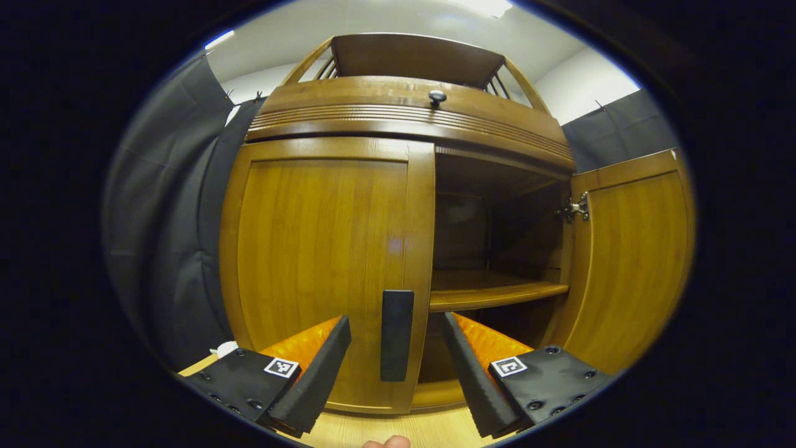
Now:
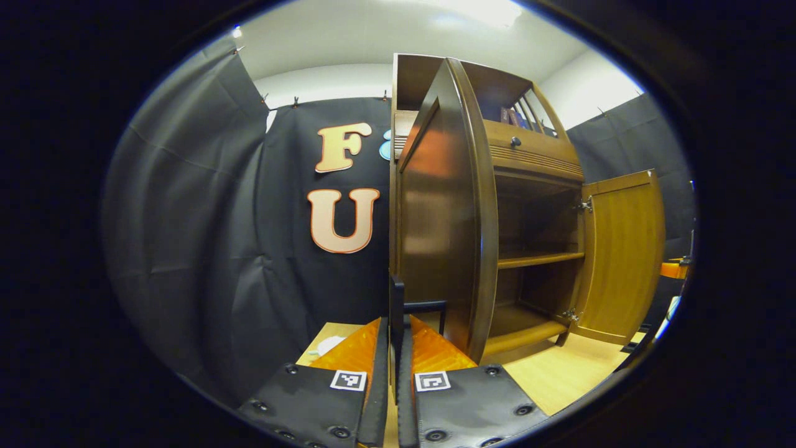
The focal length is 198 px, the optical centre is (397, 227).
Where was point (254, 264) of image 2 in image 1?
[193, 258]
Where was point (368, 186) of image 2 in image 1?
hidden
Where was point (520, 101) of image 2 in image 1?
[491, 80]
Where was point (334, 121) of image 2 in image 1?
hidden
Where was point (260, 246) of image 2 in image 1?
[200, 241]
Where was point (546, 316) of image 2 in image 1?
hidden
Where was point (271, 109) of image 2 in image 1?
[235, 105]
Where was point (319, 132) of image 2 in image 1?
hidden
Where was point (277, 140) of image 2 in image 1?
[232, 134]
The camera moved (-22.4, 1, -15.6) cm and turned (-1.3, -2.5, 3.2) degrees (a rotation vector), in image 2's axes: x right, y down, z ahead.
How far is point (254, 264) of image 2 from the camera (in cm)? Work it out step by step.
In image 1: (193, 258)
Lens distortion: too large to triangulate
Depth ≈ 70.0 cm
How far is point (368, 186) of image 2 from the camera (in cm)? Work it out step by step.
In image 1: hidden, so can't triangulate
Depth ≈ 86.0 cm
